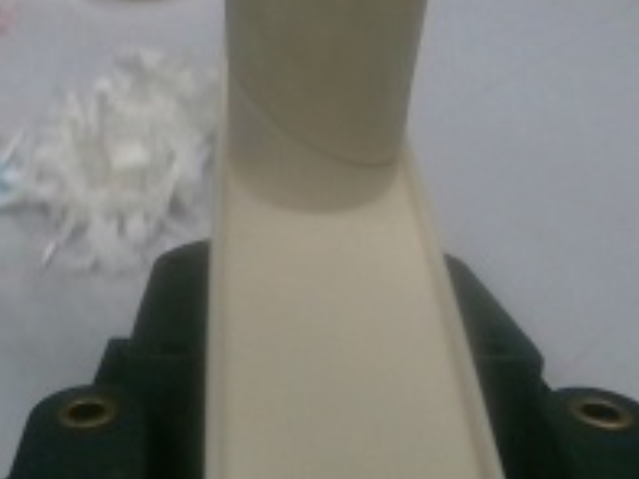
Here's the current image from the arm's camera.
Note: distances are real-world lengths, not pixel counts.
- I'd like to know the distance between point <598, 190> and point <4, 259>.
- Roughly 24.8 cm.
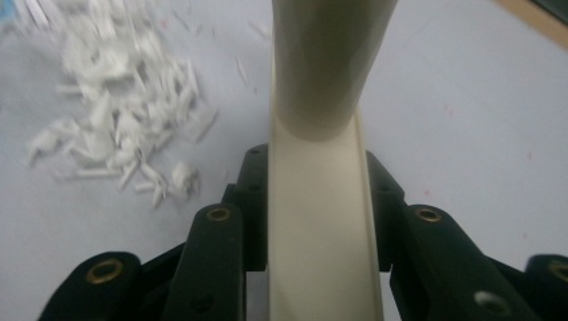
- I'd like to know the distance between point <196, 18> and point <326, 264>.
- Roughly 21.0 cm.
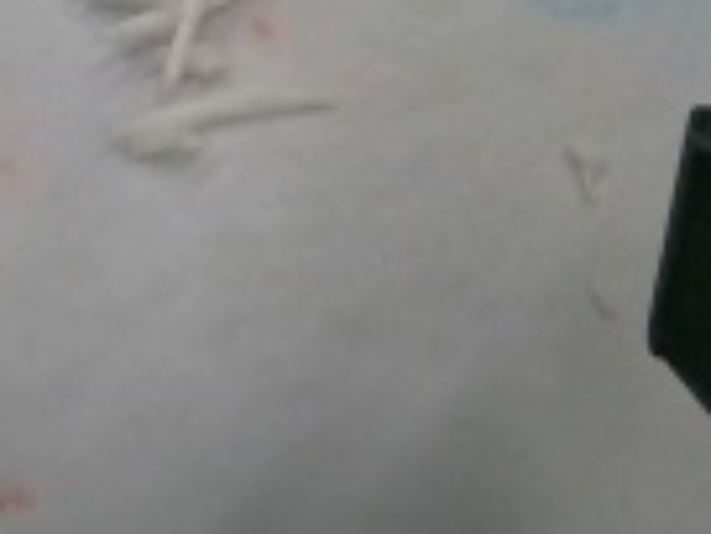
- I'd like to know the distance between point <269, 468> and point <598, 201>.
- Roughly 5.2 cm.
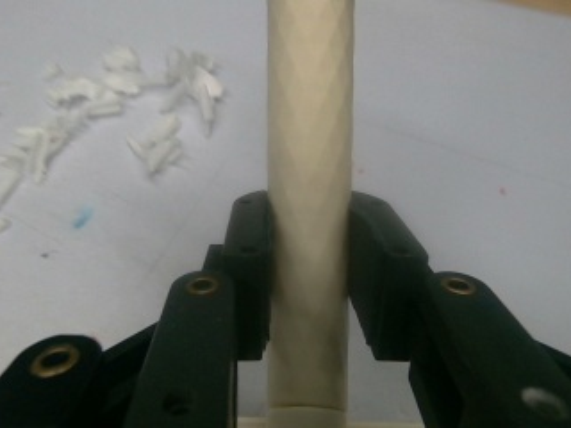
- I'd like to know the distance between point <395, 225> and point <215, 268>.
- Roughly 4.1 cm.
